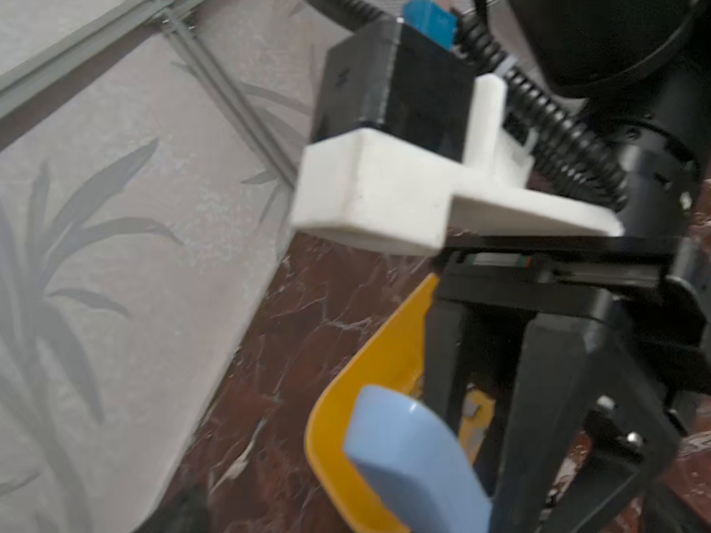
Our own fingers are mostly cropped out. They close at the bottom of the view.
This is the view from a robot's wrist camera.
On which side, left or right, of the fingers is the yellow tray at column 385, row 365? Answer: Left
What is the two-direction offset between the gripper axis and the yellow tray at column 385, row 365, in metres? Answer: 0.033 m left, 0.228 m down
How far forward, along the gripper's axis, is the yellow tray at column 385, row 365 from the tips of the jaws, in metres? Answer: 0.307 m
